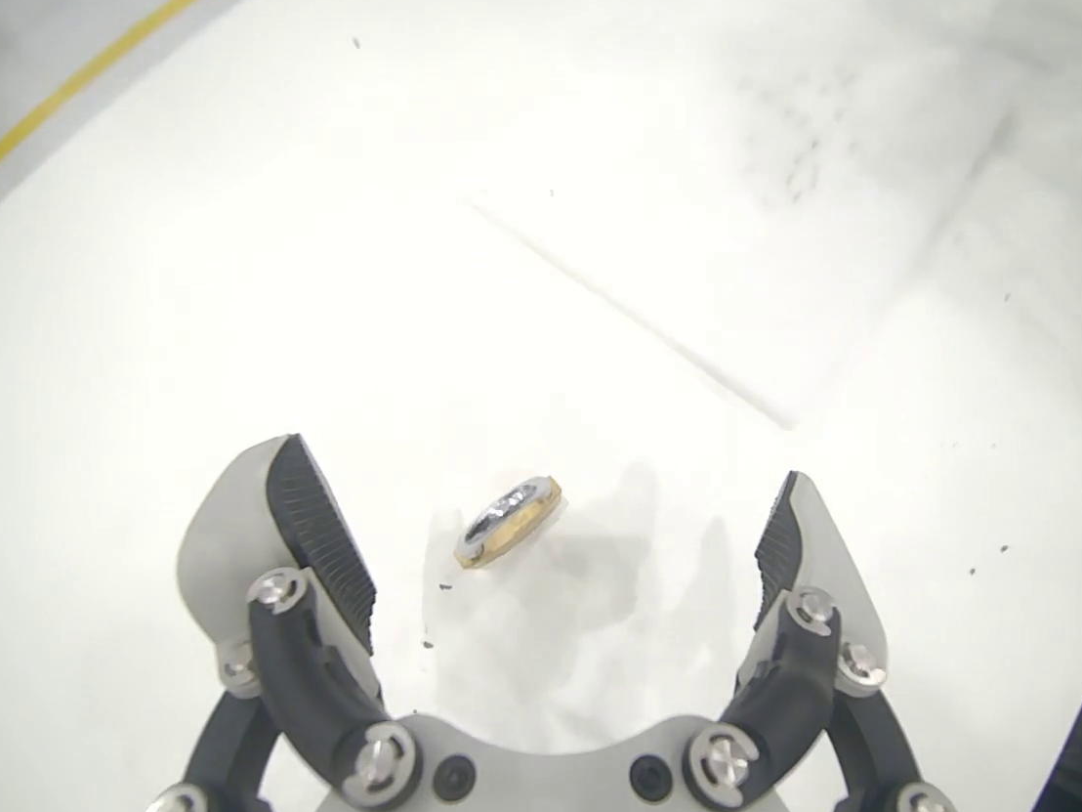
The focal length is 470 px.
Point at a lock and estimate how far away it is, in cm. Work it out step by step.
Position in the image: (509, 518)
Opposite edges: (456, 559), (558, 485)
Span in the image = sqrt((558 - 456)**2 + (559 - 485)**2) = 126 px
Physical span ~ 5.1 cm
Distance from the camera = focal length * physical span / span in the image = 470 * 5.1 / 126 = 19.0 cm
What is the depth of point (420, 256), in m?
0.23
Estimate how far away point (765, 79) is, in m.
0.26
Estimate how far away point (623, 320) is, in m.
0.22
